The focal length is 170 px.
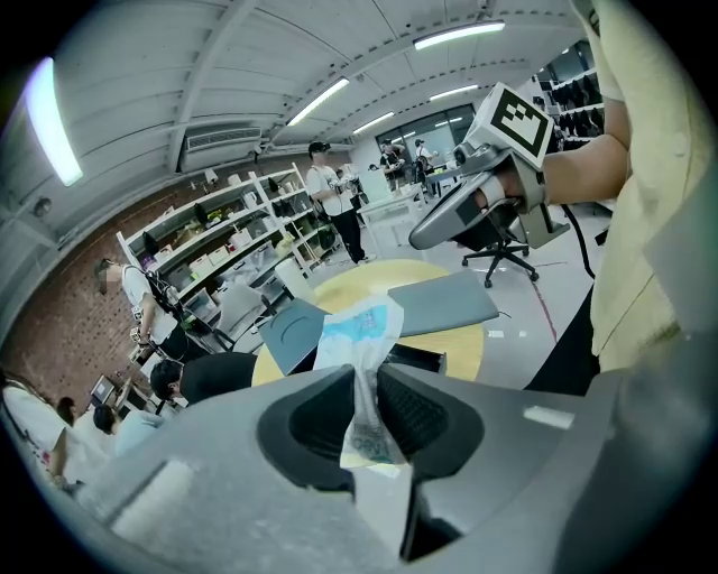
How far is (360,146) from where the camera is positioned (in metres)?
4.49

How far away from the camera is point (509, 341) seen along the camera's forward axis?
81.1cm

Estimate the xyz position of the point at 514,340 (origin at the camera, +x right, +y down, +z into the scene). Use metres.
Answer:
(0.929, 0.347, 0.798)

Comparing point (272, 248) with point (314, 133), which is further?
point (314, 133)

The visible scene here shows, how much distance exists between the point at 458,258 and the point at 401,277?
153.1 cm

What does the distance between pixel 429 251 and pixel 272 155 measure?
367.7cm

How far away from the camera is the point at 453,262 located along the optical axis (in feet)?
5.41

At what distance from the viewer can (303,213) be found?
293.5 cm

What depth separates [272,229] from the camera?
242.4 centimetres

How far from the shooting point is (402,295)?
406mm

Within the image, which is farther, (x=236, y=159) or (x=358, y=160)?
(x=358, y=160)

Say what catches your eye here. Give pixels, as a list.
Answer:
- packet [362,335]

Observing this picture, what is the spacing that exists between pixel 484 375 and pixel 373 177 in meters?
2.16

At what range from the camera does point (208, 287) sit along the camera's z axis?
1930 millimetres

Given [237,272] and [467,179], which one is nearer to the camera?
[467,179]

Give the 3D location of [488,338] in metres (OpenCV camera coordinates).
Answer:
(0.801, 0.346, 0.901)

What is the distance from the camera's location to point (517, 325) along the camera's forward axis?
85.1 centimetres

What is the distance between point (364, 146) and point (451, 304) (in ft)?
19.78
